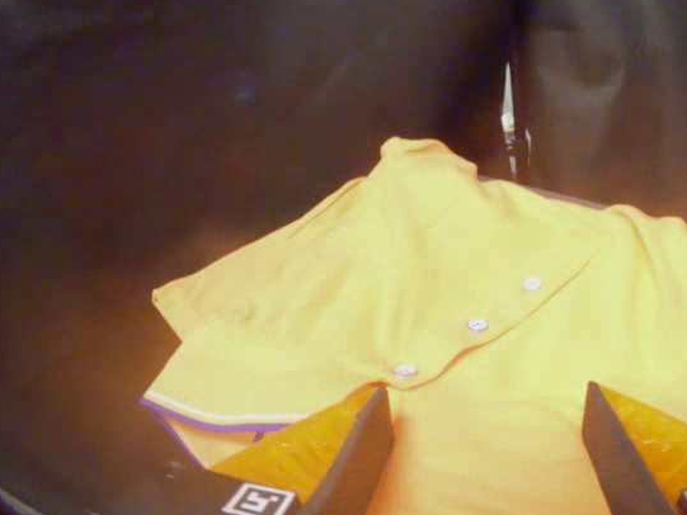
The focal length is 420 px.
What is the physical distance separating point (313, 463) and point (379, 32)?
403 mm

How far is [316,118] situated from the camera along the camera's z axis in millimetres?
393

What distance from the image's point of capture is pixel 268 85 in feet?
1.19

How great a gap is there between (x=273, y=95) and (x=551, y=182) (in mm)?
366

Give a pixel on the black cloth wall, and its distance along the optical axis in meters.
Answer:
(248, 15), 0.319 meters

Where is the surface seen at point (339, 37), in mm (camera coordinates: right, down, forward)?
(-22, -237, 352)

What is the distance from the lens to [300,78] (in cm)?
36.7

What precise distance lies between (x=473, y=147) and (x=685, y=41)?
29.4 cm

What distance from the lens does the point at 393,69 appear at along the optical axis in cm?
38.0

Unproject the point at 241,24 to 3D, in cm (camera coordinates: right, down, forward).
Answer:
(-11.6, -23.3, 32.2)

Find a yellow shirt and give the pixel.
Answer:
(514, 357)

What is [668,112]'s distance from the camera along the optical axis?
335mm

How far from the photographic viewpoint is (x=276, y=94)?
0.37 metres

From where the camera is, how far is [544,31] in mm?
370

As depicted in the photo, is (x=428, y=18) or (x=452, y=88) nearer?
(x=428, y=18)

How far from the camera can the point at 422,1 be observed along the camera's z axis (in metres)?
0.34

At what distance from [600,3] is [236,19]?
0.38m

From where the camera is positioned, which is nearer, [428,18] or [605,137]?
[428,18]

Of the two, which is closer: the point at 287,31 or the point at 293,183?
the point at 287,31
